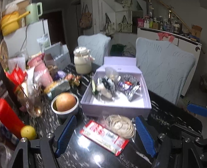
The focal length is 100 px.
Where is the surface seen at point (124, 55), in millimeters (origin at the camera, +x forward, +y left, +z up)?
(2099, -466, 651)

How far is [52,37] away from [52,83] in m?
3.616

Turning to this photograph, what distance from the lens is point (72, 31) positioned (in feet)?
9.811

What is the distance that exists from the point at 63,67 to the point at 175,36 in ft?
5.088

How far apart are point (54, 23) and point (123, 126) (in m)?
4.037

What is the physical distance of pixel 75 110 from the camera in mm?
303

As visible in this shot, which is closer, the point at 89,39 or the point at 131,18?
the point at 89,39

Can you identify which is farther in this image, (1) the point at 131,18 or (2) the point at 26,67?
(1) the point at 131,18

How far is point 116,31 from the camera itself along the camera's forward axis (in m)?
2.169

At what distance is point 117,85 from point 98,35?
22.19 inches

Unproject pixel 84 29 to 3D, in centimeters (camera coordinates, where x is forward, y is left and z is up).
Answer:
(224.8, 50.8, 145.4)

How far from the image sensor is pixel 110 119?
0.286m

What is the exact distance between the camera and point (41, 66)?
419 millimetres

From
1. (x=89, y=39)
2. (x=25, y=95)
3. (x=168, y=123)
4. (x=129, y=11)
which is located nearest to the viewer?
(x=168, y=123)

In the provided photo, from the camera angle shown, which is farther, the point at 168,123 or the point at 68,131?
the point at 168,123

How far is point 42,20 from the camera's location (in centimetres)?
71.3

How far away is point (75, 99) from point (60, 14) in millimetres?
4007

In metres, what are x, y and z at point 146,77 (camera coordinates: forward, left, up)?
(0.635, -0.304, 0.049)

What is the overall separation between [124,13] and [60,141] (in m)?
2.845

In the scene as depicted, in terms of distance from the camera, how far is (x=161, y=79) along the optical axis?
566 mm

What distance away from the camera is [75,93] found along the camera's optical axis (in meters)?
0.433

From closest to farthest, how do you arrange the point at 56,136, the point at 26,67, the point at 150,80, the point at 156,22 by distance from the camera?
the point at 56,136 < the point at 26,67 < the point at 150,80 < the point at 156,22

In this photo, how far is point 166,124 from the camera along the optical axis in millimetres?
263
